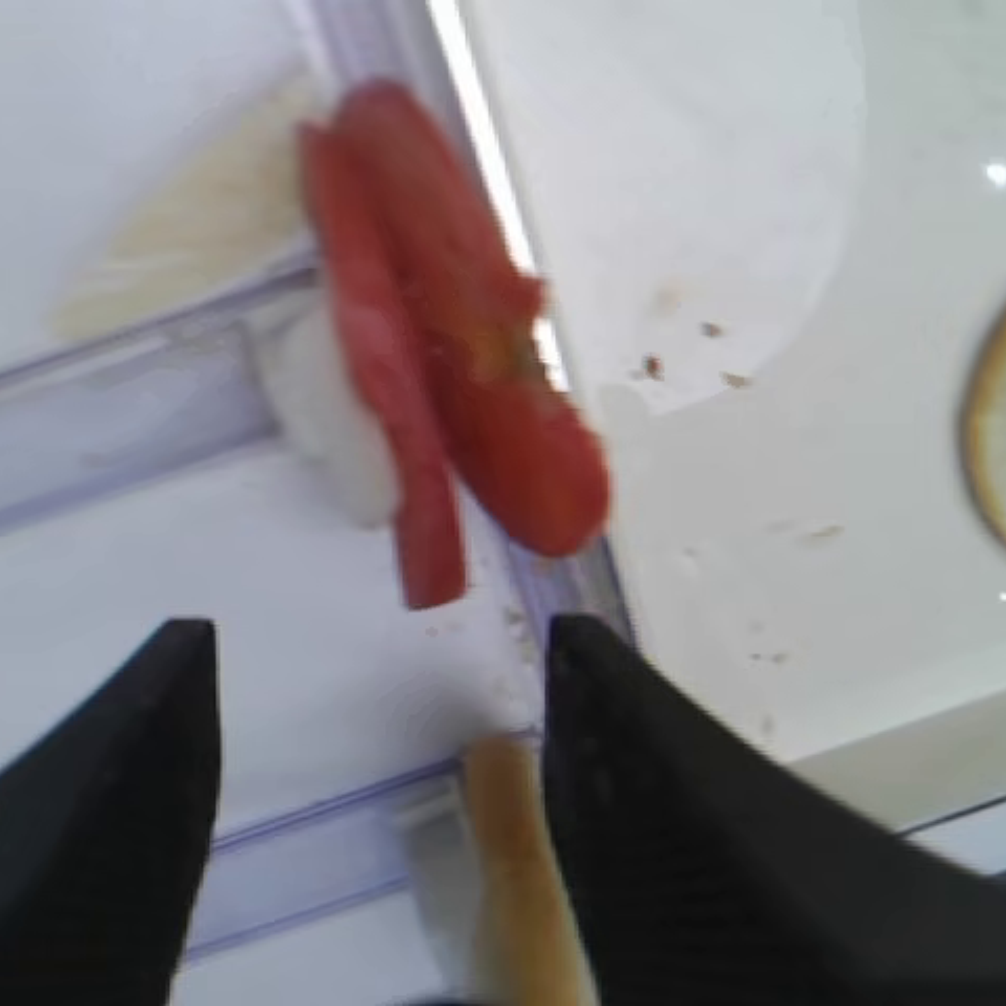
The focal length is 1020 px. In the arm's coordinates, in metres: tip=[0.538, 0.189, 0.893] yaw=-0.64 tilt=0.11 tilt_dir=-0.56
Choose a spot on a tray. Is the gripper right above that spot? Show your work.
Tray: pixel (690, 273)
Where the gripper would land: (337, 476)
Error right in the image ≈ 0.082 m
Error up in the image ≈ 0.026 m
Image right, in the arm's axes = (cos(yaw), sin(yaw)) = (cos(-0.64), sin(-0.64)) = (0.802, -0.597)
Image up, in the arm's axes = (-sin(yaw), cos(yaw)) = (0.597, 0.802)
Move = error right × image right + error up × image up = 0.082 × (0.802, -0.597) + 0.026 × (0.597, 0.802) = (0.081, -0.028) m
Target = tip + move = (0.538, 0.189) + (0.081, -0.028) = (0.619, 0.161) m
Distance to move = √(0.081² + (-0.028)²) = 0.086 m
Lined up (within 0.02 m)? 0.086 ≥ 0.02, so no
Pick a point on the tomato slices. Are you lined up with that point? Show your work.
Tomato slices: pixel (449, 430)
Where the gripper would land: (337, 476)
Error right in the image ≈ 0.020 m
Error up in the image ≈ 0.008 m
Image right, in the arm's axes = (cos(yaw), sin(yaw)) = (cos(-0.64), sin(-0.64)) = (0.802, -0.597)
Image up, in the arm's axes = (-sin(yaw), cos(yaw)) = (0.597, 0.802)
Move = error right × image right + error up × image up = 0.020 × (0.802, -0.597) + 0.008 × (0.597, 0.802) = (0.021, -0.006) m
Target = tip + move = (0.538, 0.189) + (0.021, -0.006) = (0.559, 0.183) m
Distance to move = √(0.021² + (-0.006)²) = 0.022 m
Lined up (within 0.02 m)? 0.022 ≥ 0.02, so no
